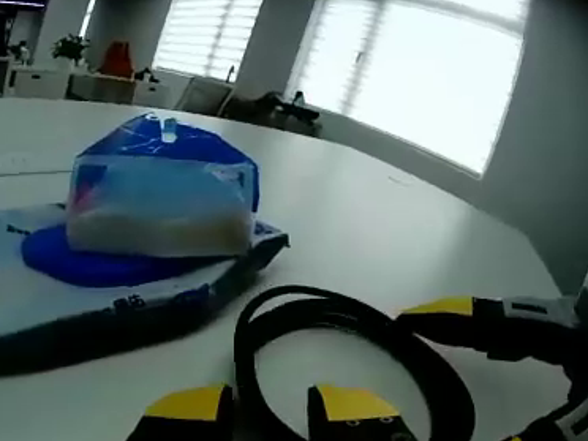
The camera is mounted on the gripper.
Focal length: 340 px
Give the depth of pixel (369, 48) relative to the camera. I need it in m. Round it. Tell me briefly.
The camera sees pixel (369, 48) at a depth of 2.3 m.
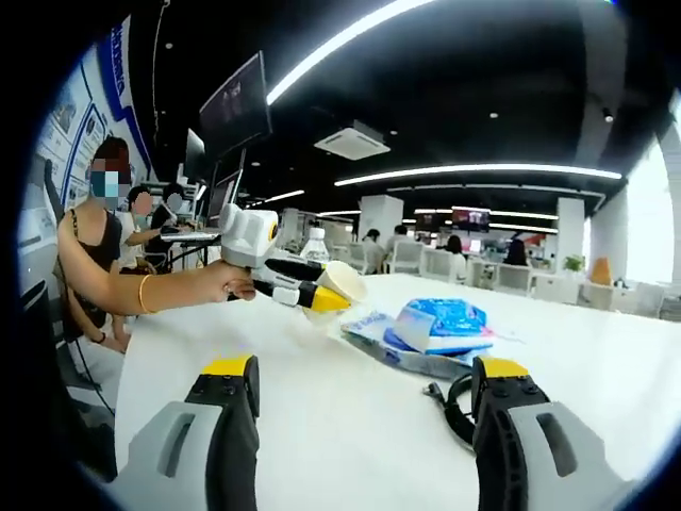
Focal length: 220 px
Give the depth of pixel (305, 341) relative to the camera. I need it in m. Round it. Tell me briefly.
The camera sees pixel (305, 341) at a depth of 0.3 m.
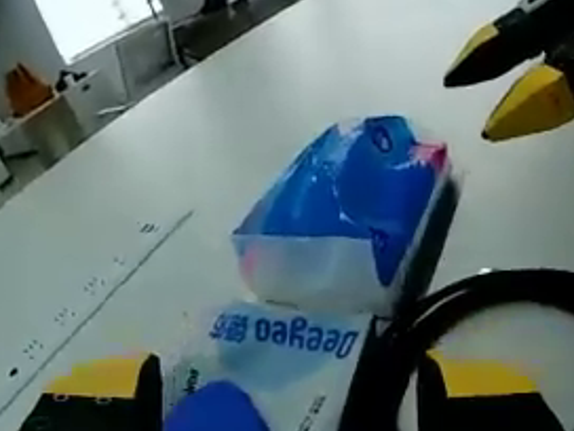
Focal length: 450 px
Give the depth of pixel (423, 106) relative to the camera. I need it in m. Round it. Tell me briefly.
The camera sees pixel (423, 106) at a depth of 0.4 m.
